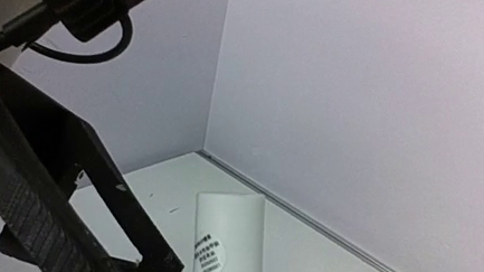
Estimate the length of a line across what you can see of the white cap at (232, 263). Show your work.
True size ≈ 1.4 cm
Edge pixels: (195, 261), (262, 265)
Size in pixels = √((262 - 195)² + (265 - 261)²) = 67 px
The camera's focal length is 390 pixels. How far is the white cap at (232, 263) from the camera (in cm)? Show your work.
Depth = focal length × true size / size in pixels = 390 × 1.4 / 67 = 8.1 cm
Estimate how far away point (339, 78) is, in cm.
68.8
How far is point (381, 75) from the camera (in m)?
0.629
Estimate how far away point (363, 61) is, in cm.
64.5
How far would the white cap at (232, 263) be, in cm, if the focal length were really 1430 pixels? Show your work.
Depth = focal length × true size / size in pixels = 1430 × 1.4 / 67 = 29.9 cm
